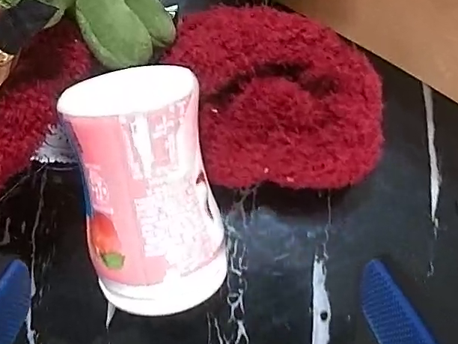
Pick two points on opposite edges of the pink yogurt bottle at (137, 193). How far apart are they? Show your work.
Real span ≈ 4.4 cm
Endpoints: (87, 205), (208, 178)
Span in the image = √((208 − 87)² + (205 − 178)²) = 124 px
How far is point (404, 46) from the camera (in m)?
0.204
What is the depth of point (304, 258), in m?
0.196
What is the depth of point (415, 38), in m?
0.194
